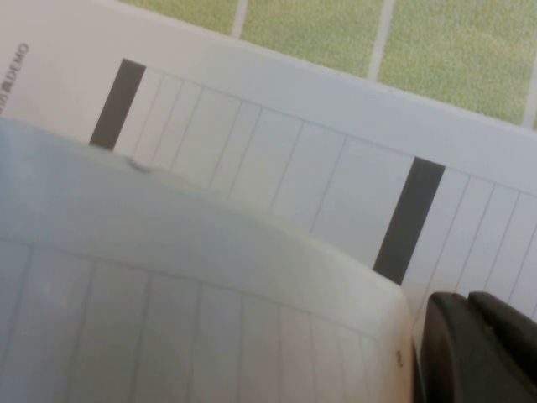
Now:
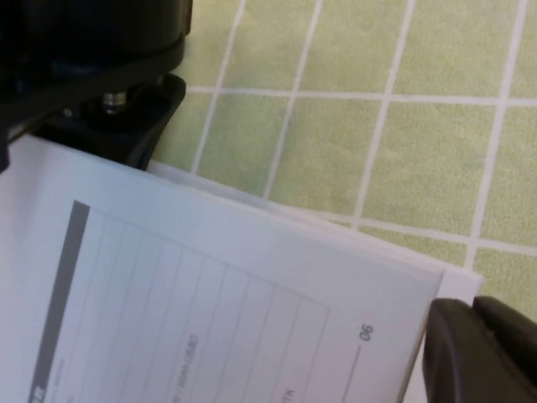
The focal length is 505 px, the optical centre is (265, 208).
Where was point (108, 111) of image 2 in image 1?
moved
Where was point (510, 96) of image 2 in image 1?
out of view
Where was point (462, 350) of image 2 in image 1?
on the gripper
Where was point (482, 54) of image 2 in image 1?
out of view
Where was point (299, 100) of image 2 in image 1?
out of view
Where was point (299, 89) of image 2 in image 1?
out of view
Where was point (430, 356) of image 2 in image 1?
on the gripper
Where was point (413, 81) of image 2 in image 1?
out of view
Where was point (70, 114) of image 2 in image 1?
out of view
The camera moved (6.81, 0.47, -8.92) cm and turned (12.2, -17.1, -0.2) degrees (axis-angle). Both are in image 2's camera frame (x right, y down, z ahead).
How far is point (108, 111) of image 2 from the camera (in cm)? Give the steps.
In image 1: it moved, so can't triangulate
Estimated depth: about 19.8 cm
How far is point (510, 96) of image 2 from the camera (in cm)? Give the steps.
In image 1: out of view, so can't triangulate
Estimated depth: about 20.3 cm
